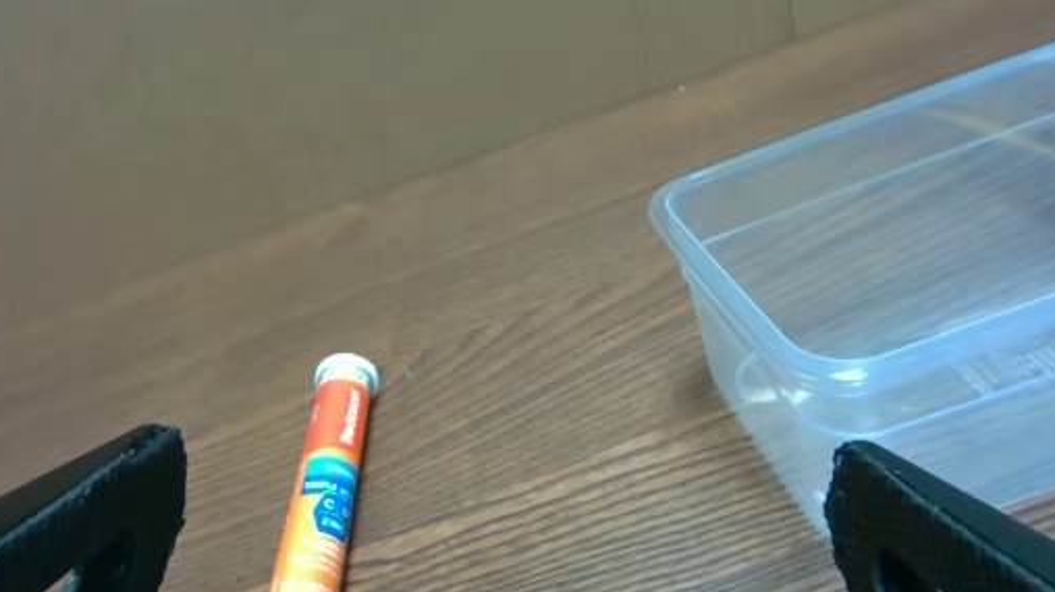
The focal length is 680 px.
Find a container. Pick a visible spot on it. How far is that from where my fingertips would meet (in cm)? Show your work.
Where the fingertips would meet: pixel (499, 466), depth ≈ 9.5 cm
Container: pixel (933, 316), depth ≈ 31.2 cm
Ahead = object depth - fingertip depth = 31.2 - 9.5 = 21.7 cm
Right of the fingertips ≈ 20.0 cm
Down from the fingertips ≈ 0.8 cm
Straight-line distance = √(ahead² + right² + down²) = √(21.7² + 20.0² + 0.8²) = 29.5 cm
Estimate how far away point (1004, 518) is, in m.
0.070
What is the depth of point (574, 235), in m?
0.464
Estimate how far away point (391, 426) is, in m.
0.357
